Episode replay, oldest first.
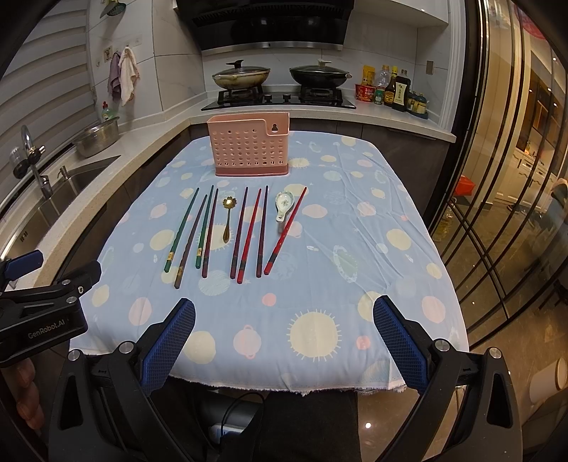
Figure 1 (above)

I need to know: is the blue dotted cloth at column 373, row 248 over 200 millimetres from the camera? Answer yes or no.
yes
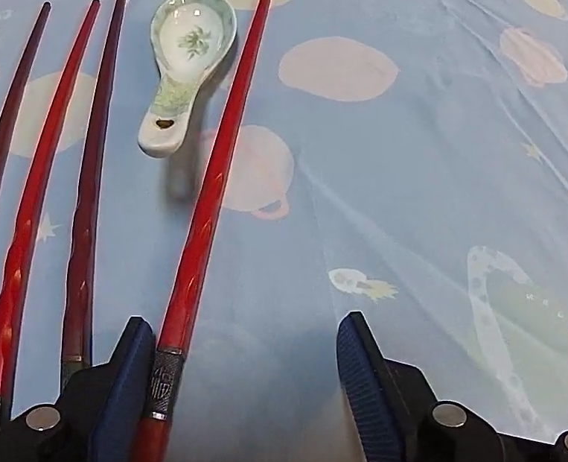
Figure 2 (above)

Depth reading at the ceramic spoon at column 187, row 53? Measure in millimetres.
approximately 183 millimetres
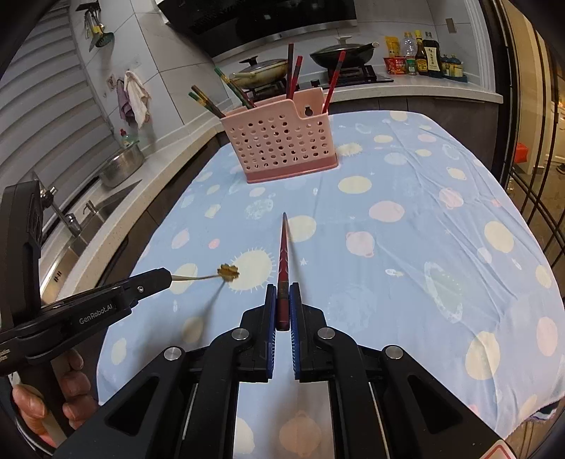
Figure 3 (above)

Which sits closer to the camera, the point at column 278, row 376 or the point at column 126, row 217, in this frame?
the point at column 278, row 376
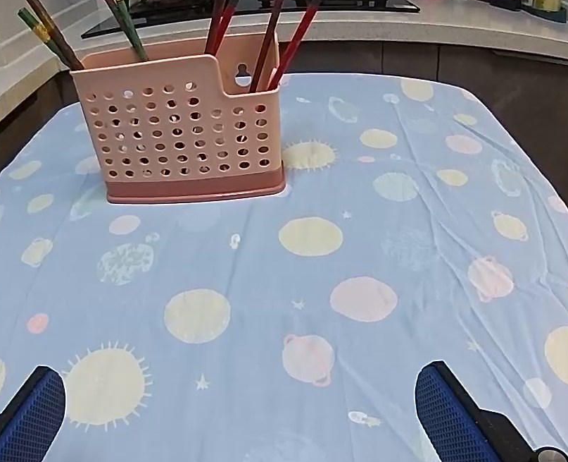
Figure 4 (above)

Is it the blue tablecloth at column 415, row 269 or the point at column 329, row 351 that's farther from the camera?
the blue tablecloth at column 415, row 269
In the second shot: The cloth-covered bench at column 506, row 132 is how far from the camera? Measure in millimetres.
approximately 170 millimetres
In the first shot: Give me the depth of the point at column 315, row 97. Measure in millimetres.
approximately 979 millimetres
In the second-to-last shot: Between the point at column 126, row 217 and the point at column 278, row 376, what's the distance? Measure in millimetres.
approximately 490 millimetres
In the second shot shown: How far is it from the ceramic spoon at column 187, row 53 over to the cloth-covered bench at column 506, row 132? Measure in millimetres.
approximately 137 millimetres
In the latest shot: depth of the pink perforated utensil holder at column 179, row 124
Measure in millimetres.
approximately 371 millimetres
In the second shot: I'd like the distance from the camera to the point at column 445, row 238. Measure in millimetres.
approximately 143 millimetres
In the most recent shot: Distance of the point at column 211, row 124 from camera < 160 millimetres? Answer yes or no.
no
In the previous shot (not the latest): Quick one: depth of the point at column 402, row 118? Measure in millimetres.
approximately 467 millimetres
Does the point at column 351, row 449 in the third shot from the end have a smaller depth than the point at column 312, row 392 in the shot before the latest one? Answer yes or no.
yes
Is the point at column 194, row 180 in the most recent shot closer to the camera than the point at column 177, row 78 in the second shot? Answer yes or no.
no
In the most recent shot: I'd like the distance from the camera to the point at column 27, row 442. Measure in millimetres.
approximately 74 millimetres
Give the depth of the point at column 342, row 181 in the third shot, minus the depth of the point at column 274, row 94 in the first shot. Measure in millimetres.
-784 millimetres
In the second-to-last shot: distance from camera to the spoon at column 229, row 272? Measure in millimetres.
approximately 264 millimetres
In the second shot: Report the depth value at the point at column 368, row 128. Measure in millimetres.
approximately 166 millimetres
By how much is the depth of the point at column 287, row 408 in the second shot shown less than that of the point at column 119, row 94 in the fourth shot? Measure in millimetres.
236 millimetres
